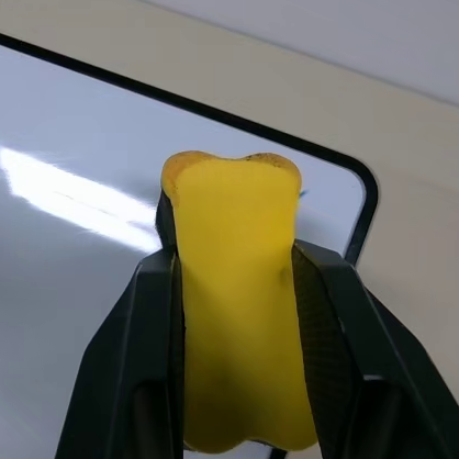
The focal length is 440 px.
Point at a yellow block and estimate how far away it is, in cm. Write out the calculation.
Location: (237, 318)
Edges: (230, 158), (247, 440)
Span in pixels = sqrt((247 - 230)^2 + (440 - 158)^2) = 283 px
Actual span ≈ 6.1 cm
Distance from the camera = focal length * actual span / span in pixels = 440 * 6.1 / 283 = 9.5 cm
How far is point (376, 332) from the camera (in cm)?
6.7
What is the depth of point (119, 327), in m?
0.069
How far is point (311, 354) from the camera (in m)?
0.083
